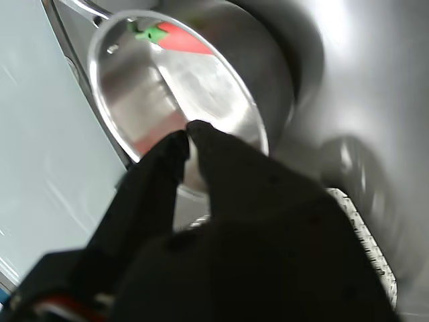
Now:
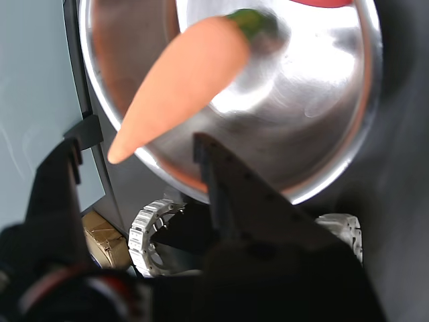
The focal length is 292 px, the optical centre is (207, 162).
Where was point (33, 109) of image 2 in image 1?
[83, 172]
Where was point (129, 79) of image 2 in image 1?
[146, 136]
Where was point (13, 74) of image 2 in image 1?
[59, 150]
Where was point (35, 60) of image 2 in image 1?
[74, 135]
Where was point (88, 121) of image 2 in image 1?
[132, 171]
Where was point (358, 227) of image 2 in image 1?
[345, 195]
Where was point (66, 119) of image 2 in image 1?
[113, 174]
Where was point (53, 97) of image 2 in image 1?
[98, 159]
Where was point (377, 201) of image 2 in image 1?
[348, 171]
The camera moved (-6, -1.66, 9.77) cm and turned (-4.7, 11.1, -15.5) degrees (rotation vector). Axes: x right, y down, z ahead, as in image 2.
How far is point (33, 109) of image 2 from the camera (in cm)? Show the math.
Match in image 1: (83, 172)
Lens distortion: too large to triangulate
Depth by eye: about 37.9 cm
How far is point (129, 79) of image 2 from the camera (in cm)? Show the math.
Match in image 1: (146, 136)
Lens distortion: too large to triangulate
Depth by eye: about 24.1 cm
